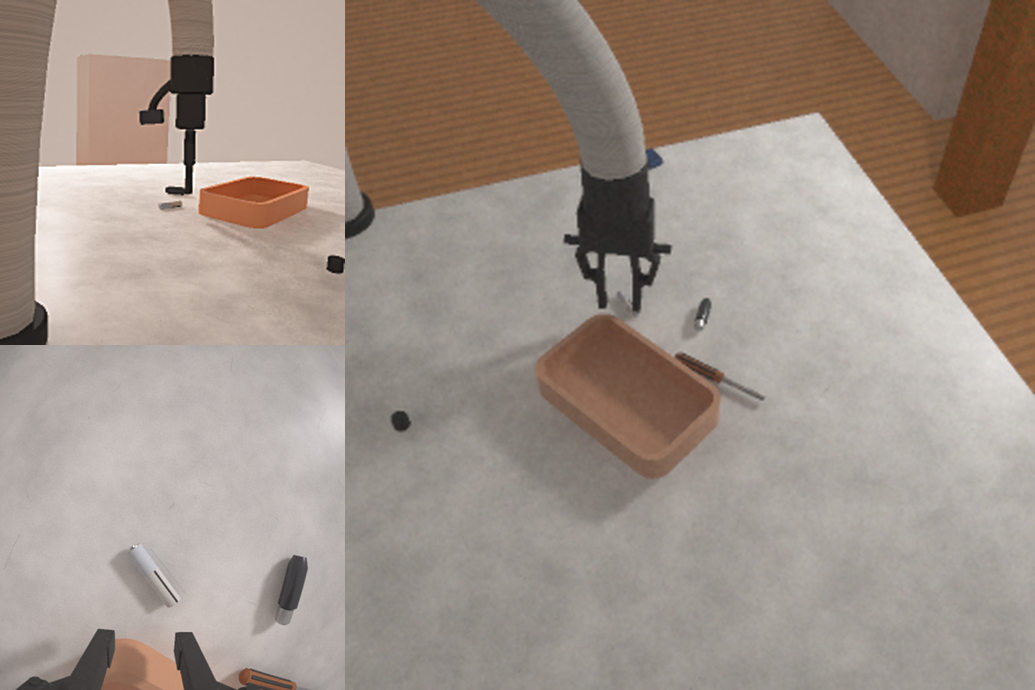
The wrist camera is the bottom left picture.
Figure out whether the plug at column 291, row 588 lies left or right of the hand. Right
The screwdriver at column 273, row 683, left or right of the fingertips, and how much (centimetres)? 10.5 centimetres right
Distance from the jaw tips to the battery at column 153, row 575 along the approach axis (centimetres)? Around 2.2 centimetres
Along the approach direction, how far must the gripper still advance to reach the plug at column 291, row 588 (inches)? Around 0.6 inches
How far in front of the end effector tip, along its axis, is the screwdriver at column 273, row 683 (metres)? Around 0.019 metres
